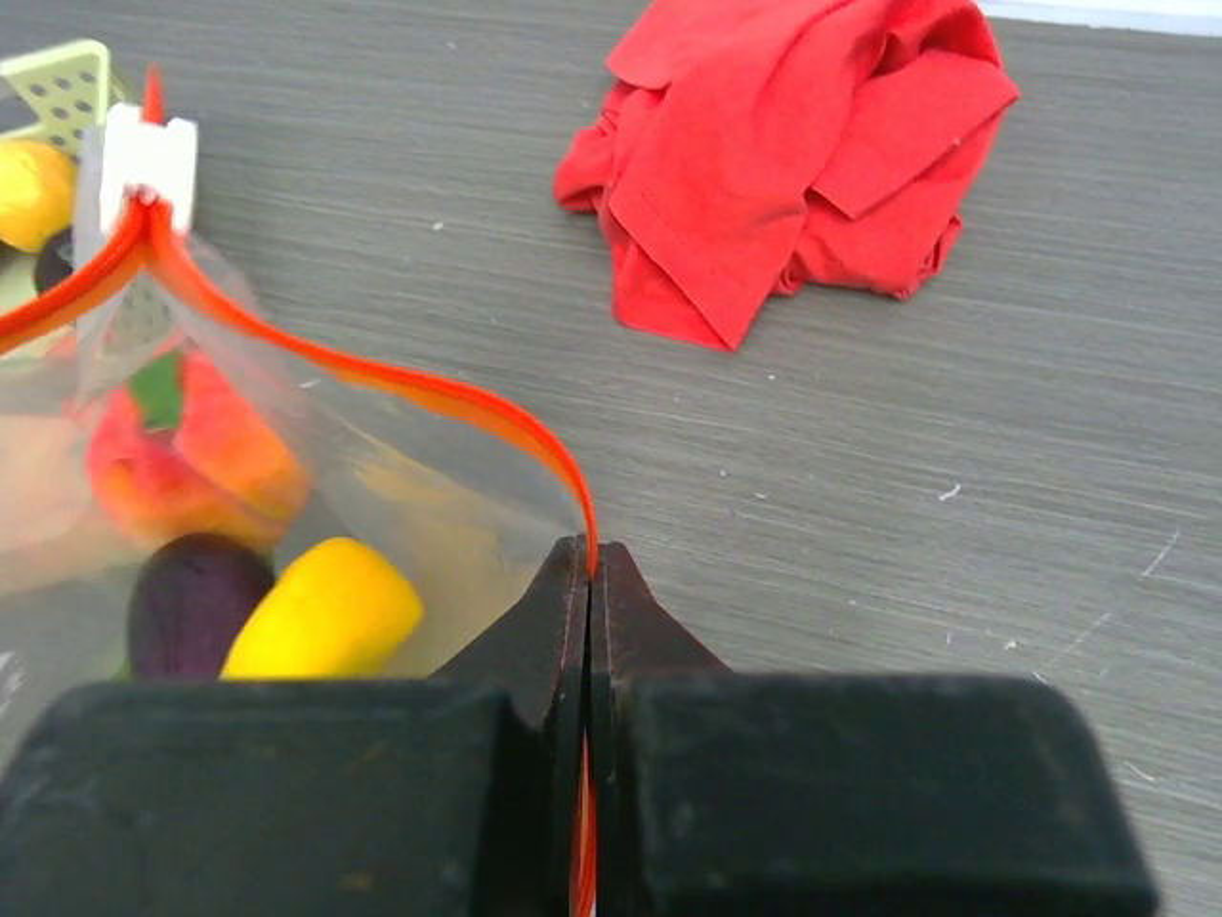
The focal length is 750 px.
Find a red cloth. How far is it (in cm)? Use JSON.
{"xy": [778, 144], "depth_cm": 33.5}
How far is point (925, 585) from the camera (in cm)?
34.0
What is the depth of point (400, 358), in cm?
41.4
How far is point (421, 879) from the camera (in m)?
0.031
